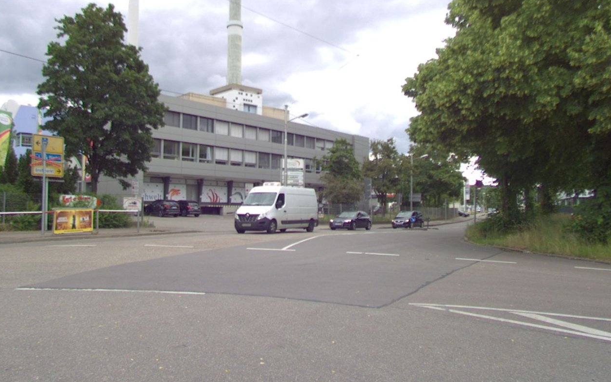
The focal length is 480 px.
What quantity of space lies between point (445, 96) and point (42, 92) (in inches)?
733

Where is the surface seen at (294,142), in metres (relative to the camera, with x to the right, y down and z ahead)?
(-1.66, -6.53, 67.55)

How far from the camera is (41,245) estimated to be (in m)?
14.6

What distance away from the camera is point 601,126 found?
14.9 meters

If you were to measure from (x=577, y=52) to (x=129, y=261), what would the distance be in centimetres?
1364

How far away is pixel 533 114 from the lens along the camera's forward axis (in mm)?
16139

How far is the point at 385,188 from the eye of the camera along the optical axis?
57.1m

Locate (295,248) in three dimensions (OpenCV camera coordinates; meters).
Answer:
(-0.35, 1.79, 15.55)

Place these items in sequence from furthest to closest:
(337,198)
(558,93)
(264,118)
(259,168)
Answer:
(259,168) > (264,118) > (337,198) > (558,93)

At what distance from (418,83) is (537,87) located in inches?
415

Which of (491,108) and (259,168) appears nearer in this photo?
(491,108)

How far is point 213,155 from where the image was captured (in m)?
55.5

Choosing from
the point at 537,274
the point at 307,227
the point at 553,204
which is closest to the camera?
the point at 537,274

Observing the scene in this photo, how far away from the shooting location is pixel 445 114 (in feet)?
56.0

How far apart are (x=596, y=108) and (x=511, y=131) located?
501 centimetres

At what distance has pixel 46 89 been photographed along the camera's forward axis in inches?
902

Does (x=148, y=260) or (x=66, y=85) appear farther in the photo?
(x=66, y=85)

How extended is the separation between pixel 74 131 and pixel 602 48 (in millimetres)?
24348

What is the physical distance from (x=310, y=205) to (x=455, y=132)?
10.1m

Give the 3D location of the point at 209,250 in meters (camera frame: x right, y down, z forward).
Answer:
(-2.84, 1.70, 14.06)

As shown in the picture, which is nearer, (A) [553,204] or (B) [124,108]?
(B) [124,108]

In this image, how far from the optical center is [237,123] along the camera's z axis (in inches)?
2300

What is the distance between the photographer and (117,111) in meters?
22.7
